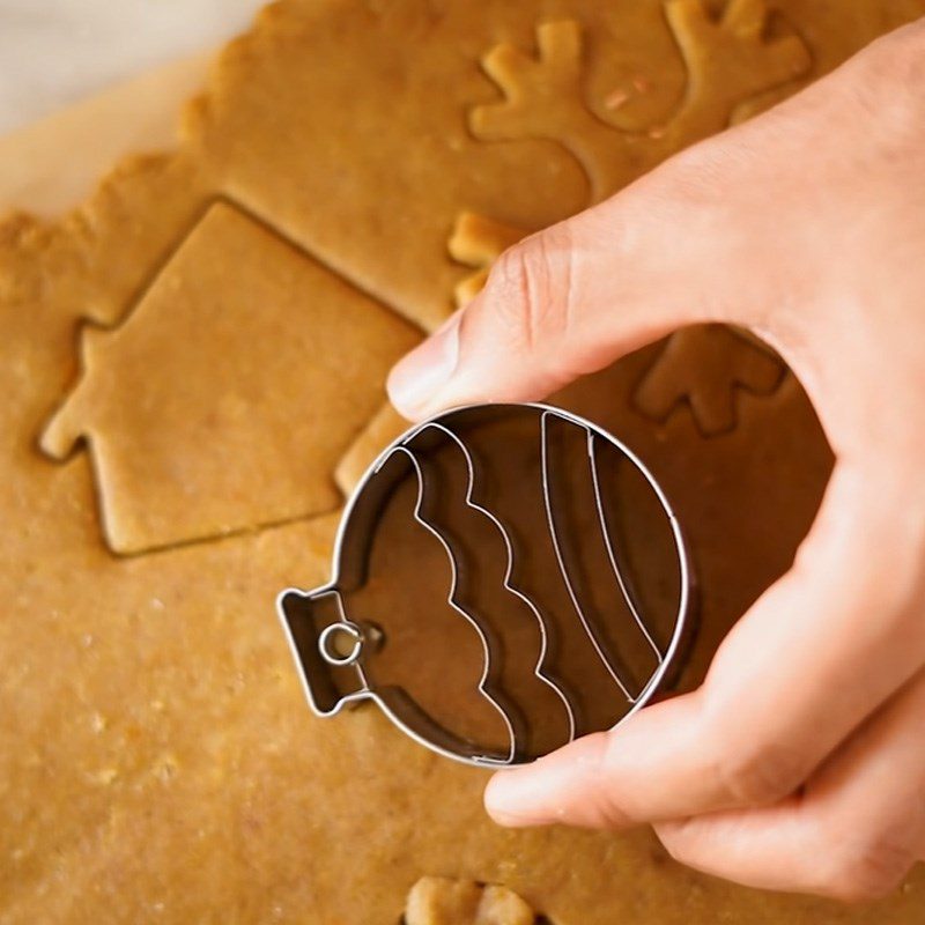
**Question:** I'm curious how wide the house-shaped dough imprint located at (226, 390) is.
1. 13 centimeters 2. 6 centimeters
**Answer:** 2.

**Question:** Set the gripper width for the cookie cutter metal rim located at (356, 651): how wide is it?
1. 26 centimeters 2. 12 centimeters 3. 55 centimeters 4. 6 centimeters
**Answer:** 4.

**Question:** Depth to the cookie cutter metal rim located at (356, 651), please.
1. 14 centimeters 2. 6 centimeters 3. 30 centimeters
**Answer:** 3.

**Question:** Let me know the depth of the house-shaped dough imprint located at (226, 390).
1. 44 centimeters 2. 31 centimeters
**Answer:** 2.

